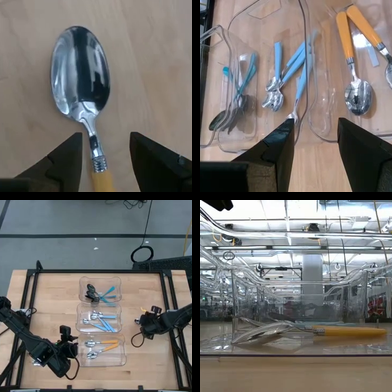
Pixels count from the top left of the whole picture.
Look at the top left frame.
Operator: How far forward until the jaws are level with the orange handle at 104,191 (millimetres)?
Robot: Something like 10 millimetres.
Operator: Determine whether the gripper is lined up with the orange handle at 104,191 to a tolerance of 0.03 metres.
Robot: no
